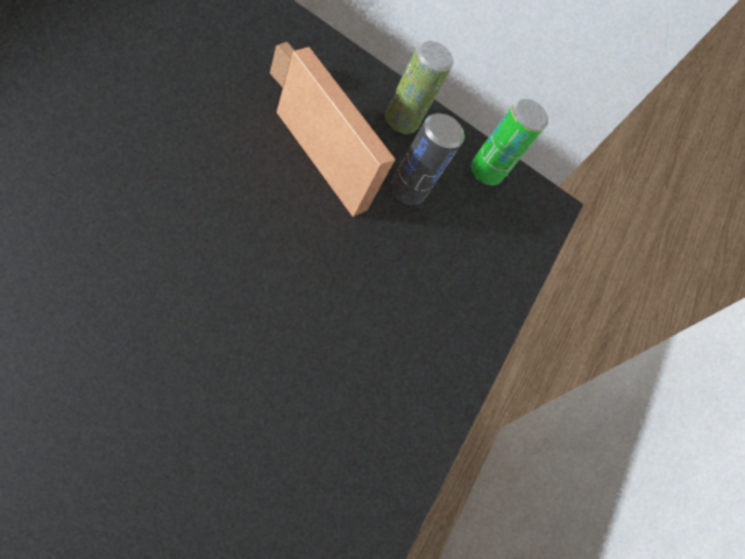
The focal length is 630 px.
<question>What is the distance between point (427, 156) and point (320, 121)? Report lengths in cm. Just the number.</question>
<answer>14.3</answer>
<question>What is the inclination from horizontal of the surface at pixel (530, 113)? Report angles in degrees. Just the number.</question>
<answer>0</answer>
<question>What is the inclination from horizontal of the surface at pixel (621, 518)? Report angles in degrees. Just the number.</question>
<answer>90</answer>
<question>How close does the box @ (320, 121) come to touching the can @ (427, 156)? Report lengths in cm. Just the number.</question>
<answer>4.7</answer>
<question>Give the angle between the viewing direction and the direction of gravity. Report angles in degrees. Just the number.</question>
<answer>33</answer>
